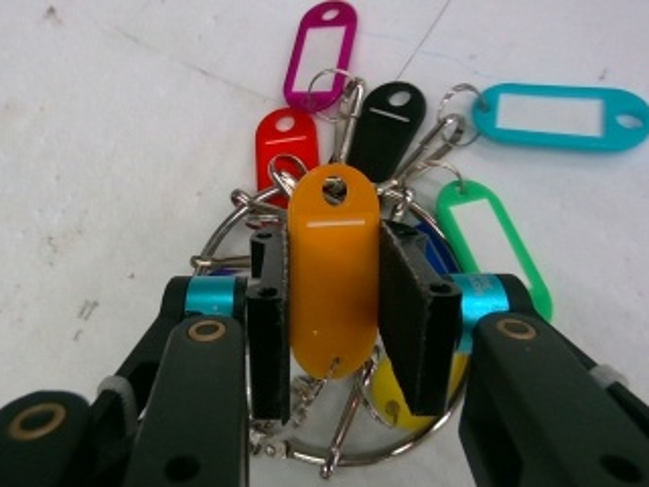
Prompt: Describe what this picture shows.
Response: A black two-fingered gripper has an orange plastic tag between its jaws, with a metal ring of other colourful tags lying on a white surface behind it.

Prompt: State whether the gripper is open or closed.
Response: The gripper is closed around a tag.

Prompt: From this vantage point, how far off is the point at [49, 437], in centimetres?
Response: approximately 4.8 cm

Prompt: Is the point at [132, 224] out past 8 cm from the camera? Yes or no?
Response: yes

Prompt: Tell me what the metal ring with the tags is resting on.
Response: The metal ring is resting on a white surface.

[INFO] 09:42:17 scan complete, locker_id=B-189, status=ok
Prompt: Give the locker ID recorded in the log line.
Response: The locker ID is B-189.

